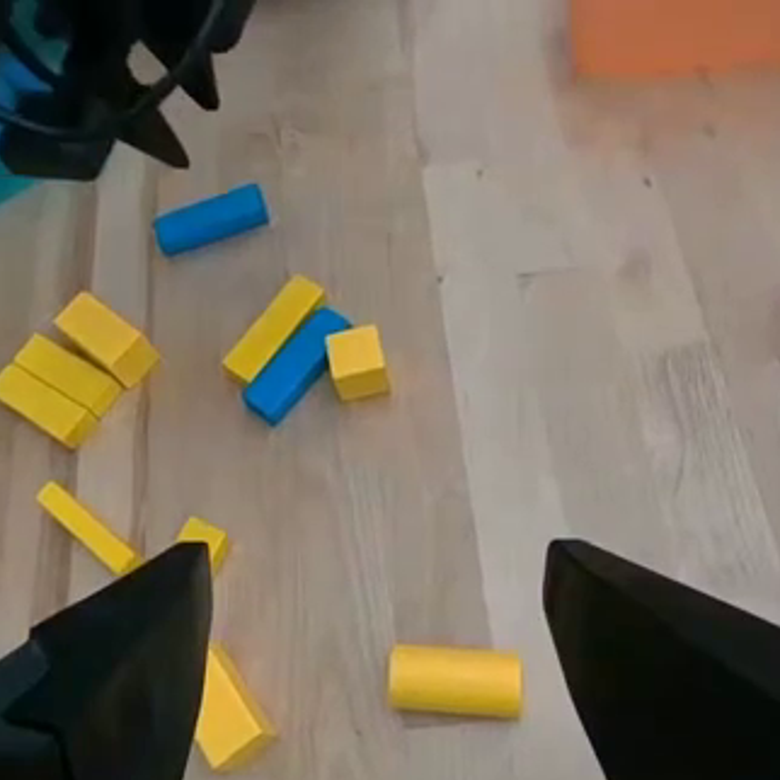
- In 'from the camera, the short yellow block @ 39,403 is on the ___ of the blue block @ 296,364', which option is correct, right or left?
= left
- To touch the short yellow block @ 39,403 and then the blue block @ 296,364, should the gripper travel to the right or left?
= right
